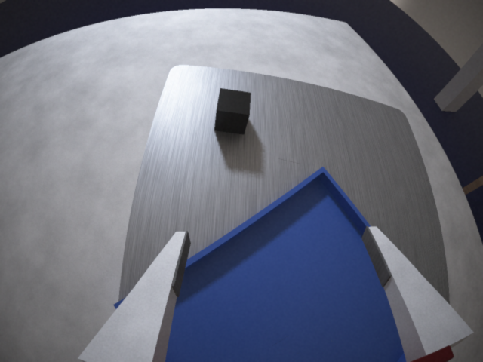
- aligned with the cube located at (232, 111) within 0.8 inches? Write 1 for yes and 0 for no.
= 0
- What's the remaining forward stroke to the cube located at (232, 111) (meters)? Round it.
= 0.14
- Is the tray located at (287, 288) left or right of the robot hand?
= right
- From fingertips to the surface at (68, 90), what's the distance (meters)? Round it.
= 0.32
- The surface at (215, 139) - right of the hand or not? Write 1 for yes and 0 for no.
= 0
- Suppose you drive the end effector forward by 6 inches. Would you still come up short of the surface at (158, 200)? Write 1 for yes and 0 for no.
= 0
